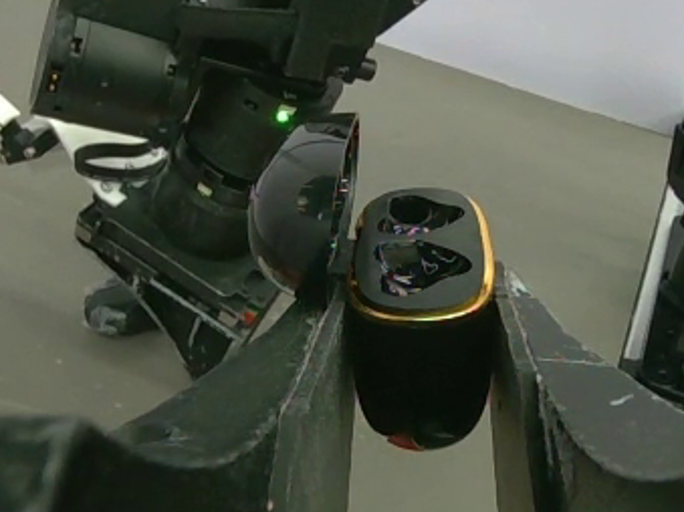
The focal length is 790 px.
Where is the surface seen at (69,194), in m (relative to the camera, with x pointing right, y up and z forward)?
(-0.196, 0.046, 0.588)

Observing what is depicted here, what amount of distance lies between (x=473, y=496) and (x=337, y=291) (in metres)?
0.34

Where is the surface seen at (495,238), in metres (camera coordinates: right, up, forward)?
(0.118, 0.013, 0.598)

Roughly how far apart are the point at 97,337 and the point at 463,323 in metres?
0.41

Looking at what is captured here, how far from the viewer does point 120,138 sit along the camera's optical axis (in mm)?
385

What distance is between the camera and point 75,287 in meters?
0.52

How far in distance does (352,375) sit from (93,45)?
0.717ft

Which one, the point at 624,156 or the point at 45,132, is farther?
the point at 624,156

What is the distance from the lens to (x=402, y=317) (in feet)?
0.37

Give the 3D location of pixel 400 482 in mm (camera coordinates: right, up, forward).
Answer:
(32, -121, 433)

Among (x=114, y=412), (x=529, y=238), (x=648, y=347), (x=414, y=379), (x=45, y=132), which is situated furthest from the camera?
(x=529, y=238)

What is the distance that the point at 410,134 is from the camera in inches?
27.48

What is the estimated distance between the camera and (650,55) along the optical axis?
29.49 inches

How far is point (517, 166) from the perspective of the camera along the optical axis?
26.59 inches

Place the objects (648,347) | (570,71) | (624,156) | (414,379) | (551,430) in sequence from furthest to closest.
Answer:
(570,71) > (624,156) > (648,347) > (414,379) > (551,430)

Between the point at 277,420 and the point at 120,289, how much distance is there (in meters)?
0.42

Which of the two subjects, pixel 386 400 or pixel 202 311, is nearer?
pixel 386 400

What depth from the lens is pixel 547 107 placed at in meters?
0.76

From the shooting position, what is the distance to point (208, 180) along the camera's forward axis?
355 mm

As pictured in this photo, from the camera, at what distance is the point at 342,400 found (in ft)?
0.37

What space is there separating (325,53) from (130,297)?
0.797 feet

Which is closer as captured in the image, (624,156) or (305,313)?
(305,313)
